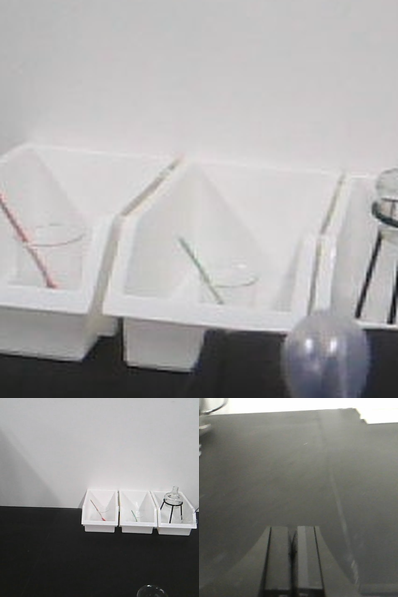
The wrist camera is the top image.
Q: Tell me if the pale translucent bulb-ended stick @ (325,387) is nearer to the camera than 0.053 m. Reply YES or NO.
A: NO
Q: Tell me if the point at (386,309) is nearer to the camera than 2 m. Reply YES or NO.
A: YES
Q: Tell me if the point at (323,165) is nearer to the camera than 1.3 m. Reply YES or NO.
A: YES
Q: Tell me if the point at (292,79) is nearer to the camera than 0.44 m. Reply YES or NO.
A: NO
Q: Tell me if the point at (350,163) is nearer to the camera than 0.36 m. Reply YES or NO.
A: NO
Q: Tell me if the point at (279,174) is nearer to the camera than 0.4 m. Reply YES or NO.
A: NO
